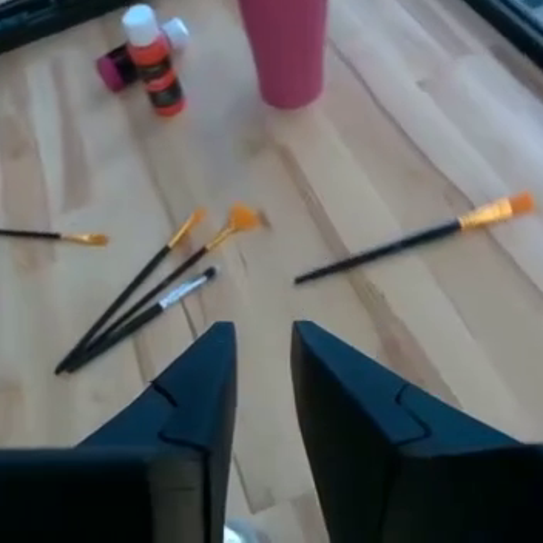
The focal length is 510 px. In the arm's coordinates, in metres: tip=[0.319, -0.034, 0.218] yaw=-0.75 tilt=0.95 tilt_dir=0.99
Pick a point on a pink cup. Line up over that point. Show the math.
Pink cup: at (283, 42)
Spot straight below the gripper: (334, 494)
Offset right in the picture ≈ 0.000 m
Offset up in the picture ≈ 0.324 m
Picture right, in the arm's axes = (cos(yaw), sin(yaw)) = (cos(-0.75), sin(-0.75)) = (0.732, -0.682)
Picture up, in the arm's axes = (-sin(yaw), cos(yaw)) = (0.682, 0.732)
Move = offset right × picture right + offset up × picture up = 0.000 × (0.732, -0.682) + 0.324 × (0.682, 0.732) = (0.221, 0.237) m
Target = tip + move = (0.319, -0.034) + (0.221, 0.237) = (0.540, 0.203) m
Distance to move = √(0.221² + 0.237²) = 0.324 m
Lined up already (within 0.02 m)? 0.324 ≥ 0.02, so no
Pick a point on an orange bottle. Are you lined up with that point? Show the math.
Orange bottle: at (151, 73)
Spot straight below the gripper: (334, 494)
Offset right in the picture ≈ -0.118 m
Offset up in the picture ≈ 0.338 m
Picture right, in the arm's axes = (cos(yaw), sin(yaw)) = (cos(-0.75), sin(-0.75)) = (0.732, -0.682)
Picture up, in the arm's axes = (-sin(yaw), cos(yaw)) = (0.682, 0.732)
Move = offset right × picture right + offset up × picture up = -0.118 × (0.732, -0.682) + 0.338 × (0.682, 0.732) = (0.144, 0.328) m
Target = tip + move = (0.319, -0.034) + (0.144, 0.328) = (0.463, 0.294) m
Distance to move = √(0.144² + 0.328²) = 0.358 m
Lined up (within 0.02 m)? 0.358 ≥ 0.02, so no
